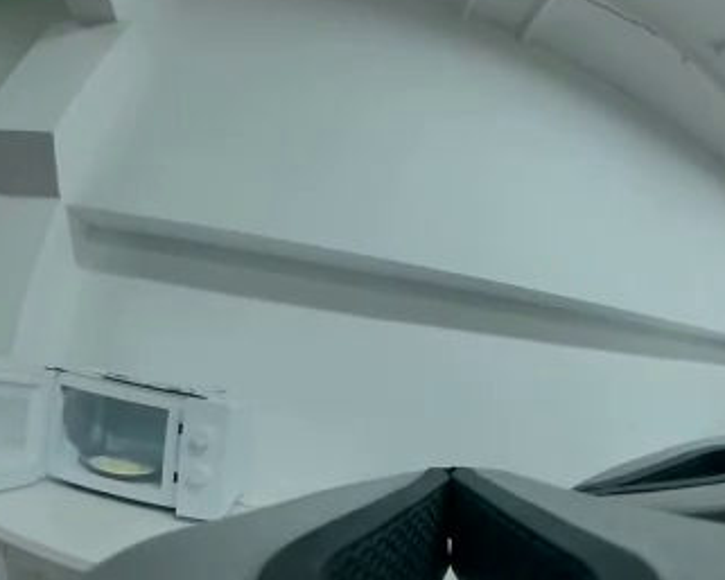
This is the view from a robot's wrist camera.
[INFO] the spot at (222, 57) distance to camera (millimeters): 1226
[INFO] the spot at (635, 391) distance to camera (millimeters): 1209
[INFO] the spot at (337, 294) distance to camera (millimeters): 1177
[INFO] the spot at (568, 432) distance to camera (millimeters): 1120
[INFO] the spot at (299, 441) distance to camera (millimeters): 1022
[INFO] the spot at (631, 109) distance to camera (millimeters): 1655
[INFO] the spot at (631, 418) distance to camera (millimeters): 1165
